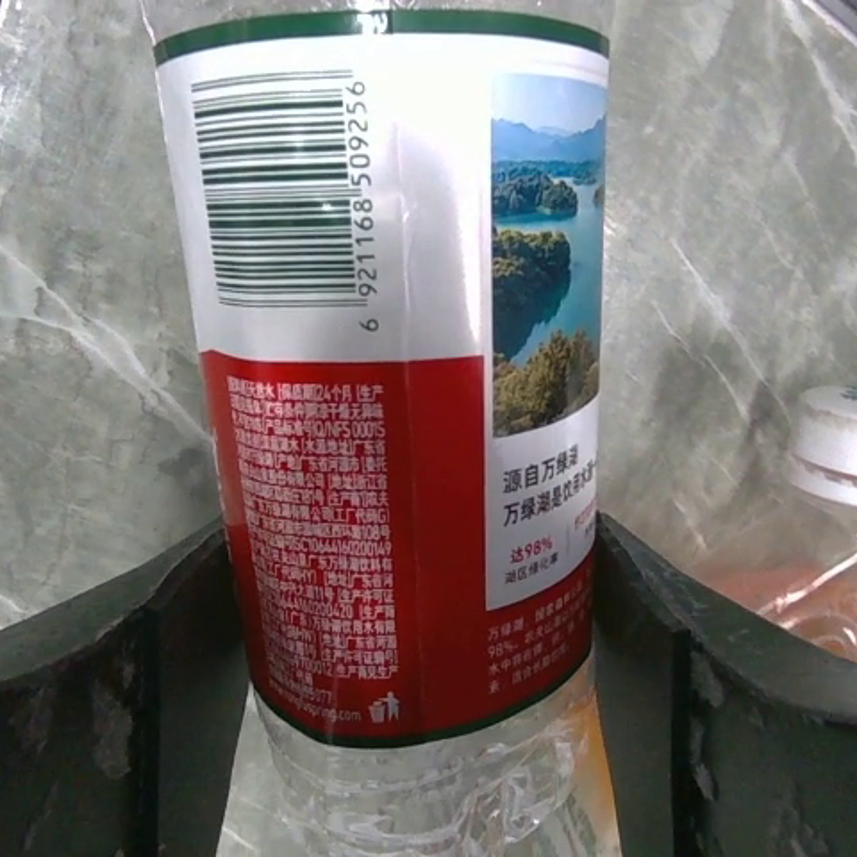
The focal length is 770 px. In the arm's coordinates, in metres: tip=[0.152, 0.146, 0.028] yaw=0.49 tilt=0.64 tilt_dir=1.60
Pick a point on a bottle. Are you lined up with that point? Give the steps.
Bottle: at (384, 125)
Going straight down, the gripper lands at: (427, 523)
Offset right in the picture ≈ -0.018 m
Offset up in the picture ≈ 0.068 m
Picture right, in the arm's axes = (cos(yaw), sin(yaw)) = (cos(0.49), sin(0.49)) = (0.882, 0.471)
Picture up, in the arm's axes = (-sin(yaw), cos(yaw)) = (-0.471, 0.882)
Move = offset right × picture right + offset up × picture up = -0.018 × (0.882, 0.471) + 0.068 × (-0.471, 0.882) = (-0.048, 0.051) m
New position = tip + move = (0.152, 0.146) + (-0.048, 0.051) = (0.104, 0.197) m
Distance to move = √((-0.048)² + 0.051²) = 0.070 m
Lined up (within 0.02 m)? 0.070 ≥ 0.02, so no
